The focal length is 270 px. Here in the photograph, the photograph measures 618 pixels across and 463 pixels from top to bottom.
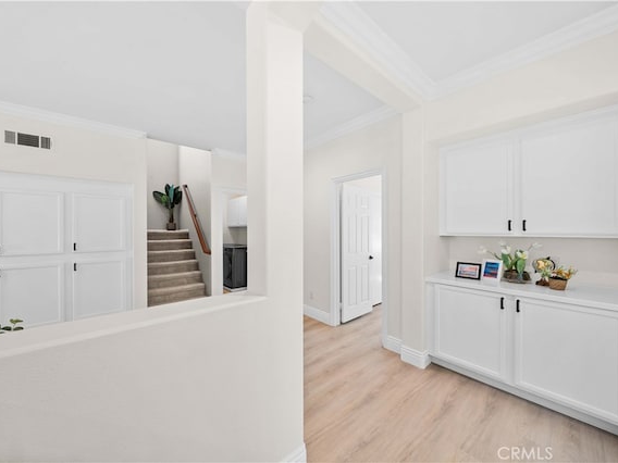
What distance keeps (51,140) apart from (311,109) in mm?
3043

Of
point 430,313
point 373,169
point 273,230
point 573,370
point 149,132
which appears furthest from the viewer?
point 149,132

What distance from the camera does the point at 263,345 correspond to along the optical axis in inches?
52.2

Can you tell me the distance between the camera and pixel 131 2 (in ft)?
5.45

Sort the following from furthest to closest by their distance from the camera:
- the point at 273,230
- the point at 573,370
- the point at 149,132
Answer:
the point at 149,132 → the point at 573,370 → the point at 273,230

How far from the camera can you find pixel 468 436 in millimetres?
1698

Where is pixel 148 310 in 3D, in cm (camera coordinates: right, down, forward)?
(-65, 32, 114)

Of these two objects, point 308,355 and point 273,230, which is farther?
point 308,355

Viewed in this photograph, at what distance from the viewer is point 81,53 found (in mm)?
2141

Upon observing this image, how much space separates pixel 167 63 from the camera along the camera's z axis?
2.27 meters

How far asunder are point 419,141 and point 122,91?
9.65 ft

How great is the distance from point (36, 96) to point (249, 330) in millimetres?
3446

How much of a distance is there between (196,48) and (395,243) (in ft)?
8.18

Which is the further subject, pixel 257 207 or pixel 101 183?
pixel 101 183

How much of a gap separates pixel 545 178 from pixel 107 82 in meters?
3.85

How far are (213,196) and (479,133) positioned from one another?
3.88 metres

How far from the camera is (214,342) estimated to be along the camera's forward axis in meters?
1.16

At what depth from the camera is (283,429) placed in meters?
1.41

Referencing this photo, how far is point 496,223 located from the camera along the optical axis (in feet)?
7.59

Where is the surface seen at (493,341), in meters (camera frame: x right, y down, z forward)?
(1.49, 0.89, 2.14)

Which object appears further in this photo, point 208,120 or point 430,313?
point 208,120

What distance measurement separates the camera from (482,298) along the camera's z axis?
86.8 inches

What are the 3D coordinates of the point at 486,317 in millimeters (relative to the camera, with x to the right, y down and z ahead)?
(1459, 707, 2174)
